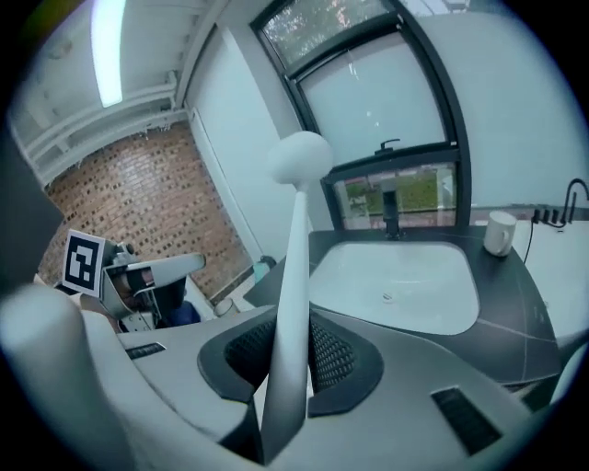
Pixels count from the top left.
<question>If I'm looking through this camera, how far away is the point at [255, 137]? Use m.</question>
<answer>1.269</answer>
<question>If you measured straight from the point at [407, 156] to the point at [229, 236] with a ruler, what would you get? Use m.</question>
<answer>3.093</answer>
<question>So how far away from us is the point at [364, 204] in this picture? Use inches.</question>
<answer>57.2</answer>
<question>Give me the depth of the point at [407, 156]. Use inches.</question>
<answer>34.9</answer>
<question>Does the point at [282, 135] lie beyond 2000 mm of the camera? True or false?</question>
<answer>false</answer>
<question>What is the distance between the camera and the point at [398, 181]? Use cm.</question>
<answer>110.8</answer>
